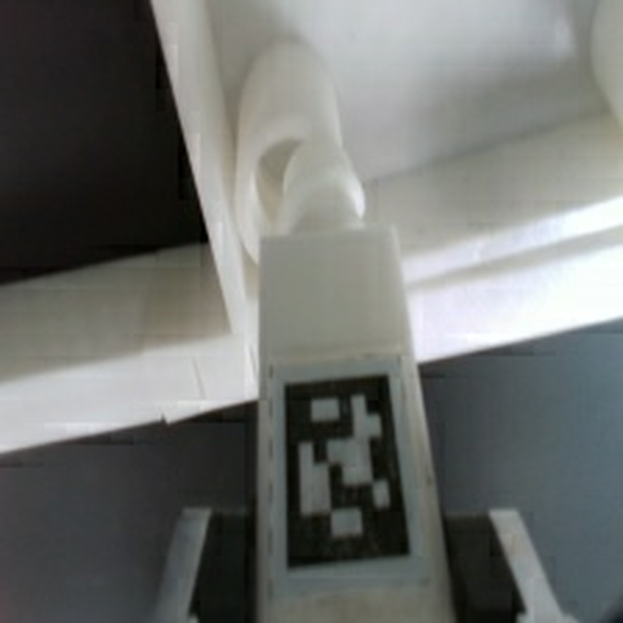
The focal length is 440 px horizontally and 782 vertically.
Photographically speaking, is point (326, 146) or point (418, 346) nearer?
point (326, 146)

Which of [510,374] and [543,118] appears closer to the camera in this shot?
[543,118]

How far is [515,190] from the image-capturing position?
144mm

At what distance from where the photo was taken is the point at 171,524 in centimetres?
24.6

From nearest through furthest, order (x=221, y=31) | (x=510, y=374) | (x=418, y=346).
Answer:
1. (x=221, y=31)
2. (x=418, y=346)
3. (x=510, y=374)

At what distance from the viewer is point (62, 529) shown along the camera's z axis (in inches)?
9.54

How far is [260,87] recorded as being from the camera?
0.425ft

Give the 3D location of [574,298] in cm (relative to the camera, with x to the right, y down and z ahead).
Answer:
(8.7, -0.1, 14.9)

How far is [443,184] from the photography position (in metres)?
0.150

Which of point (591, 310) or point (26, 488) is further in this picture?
point (26, 488)

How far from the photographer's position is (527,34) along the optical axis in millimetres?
140

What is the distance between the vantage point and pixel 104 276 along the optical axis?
16.8 cm

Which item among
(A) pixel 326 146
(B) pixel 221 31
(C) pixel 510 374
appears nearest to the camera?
(A) pixel 326 146

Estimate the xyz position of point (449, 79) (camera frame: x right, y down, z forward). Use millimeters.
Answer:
(44, -42, 145)

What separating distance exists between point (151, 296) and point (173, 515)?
0.107m

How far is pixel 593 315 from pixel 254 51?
0.411 ft

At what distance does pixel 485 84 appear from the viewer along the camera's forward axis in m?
0.146

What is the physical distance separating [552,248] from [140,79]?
13.6 cm

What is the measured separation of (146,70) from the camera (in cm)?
14.2

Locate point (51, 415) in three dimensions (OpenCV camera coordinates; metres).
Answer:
(-0.095, 0.022, 0.159)

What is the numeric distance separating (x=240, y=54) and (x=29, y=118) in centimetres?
7.3

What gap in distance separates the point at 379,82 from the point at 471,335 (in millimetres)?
58

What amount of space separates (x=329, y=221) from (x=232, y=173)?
51 mm
